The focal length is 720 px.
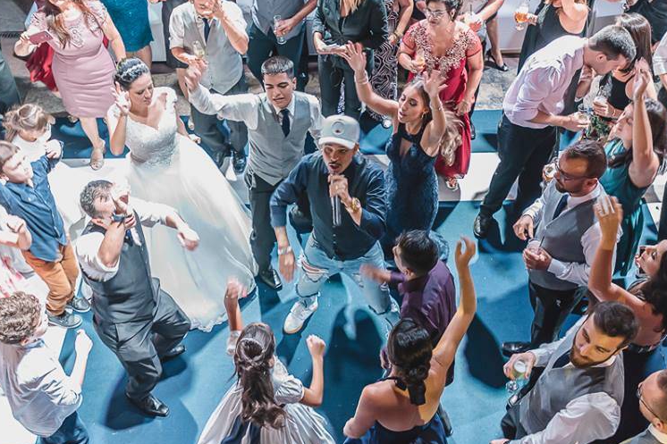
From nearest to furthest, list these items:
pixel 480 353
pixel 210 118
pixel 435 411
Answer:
pixel 435 411
pixel 480 353
pixel 210 118

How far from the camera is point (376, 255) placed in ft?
12.4

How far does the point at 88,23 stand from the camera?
4528 millimetres

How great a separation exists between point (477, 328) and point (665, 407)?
70.8 inches

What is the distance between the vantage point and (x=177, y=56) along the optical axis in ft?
14.5

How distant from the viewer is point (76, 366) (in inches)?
119

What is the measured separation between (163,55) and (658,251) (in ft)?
15.3

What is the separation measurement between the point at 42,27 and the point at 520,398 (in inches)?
139

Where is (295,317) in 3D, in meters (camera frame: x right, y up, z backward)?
(-0.21, -0.54, -4.11)

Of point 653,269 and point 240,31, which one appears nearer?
point 653,269

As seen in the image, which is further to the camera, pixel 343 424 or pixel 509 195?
pixel 509 195

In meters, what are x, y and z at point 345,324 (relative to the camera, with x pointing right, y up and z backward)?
(0.07, -0.59, -4.19)

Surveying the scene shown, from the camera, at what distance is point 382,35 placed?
4.70 m

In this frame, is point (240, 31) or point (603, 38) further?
point (240, 31)

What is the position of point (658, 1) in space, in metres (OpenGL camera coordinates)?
(2.32, 1.58, -5.13)

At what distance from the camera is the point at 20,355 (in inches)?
112

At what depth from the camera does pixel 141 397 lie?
12.1 feet

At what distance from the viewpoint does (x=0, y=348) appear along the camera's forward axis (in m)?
2.86

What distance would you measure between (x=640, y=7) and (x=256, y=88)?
3.05 metres

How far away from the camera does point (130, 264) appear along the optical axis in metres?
3.23

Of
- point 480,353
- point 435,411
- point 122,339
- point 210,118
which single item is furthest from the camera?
point 210,118

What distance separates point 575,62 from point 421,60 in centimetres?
95

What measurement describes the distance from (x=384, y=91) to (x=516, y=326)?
2.07 metres
